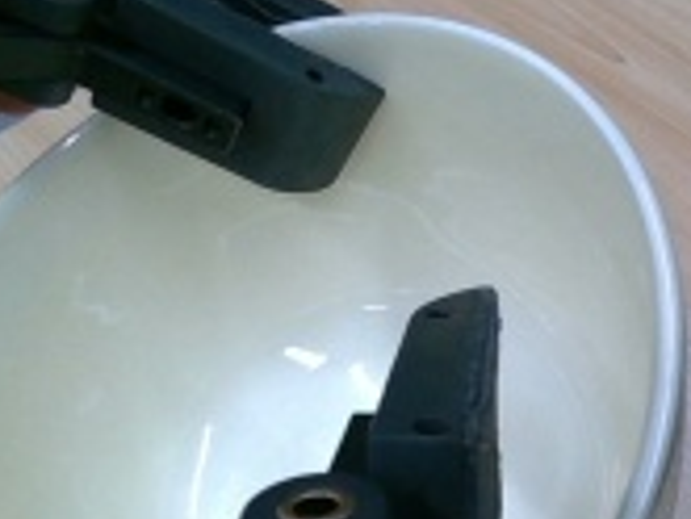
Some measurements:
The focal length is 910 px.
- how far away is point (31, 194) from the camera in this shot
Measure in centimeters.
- I'd estimate 16.1 centimeters.
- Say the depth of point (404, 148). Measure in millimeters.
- It's about 158 millimeters away.
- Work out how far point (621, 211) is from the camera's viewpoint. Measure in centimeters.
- It's 11.9 centimeters away.
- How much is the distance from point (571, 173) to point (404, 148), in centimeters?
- Around 3.5 centimeters.
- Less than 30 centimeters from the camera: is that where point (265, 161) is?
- yes
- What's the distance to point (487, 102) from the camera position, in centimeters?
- It's 14.0 centimeters away.
